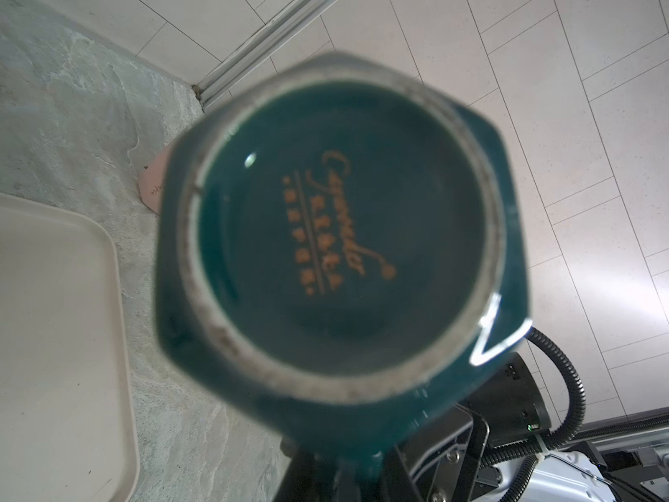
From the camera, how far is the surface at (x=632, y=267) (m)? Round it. 0.53 meters.
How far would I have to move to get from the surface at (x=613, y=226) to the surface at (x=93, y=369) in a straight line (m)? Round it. 0.83 meters.
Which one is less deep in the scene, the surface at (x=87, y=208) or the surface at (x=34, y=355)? The surface at (x=34, y=355).
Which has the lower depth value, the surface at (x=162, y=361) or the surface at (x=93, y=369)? The surface at (x=93, y=369).
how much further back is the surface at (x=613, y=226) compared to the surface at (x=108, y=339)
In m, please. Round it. 0.24 meters.
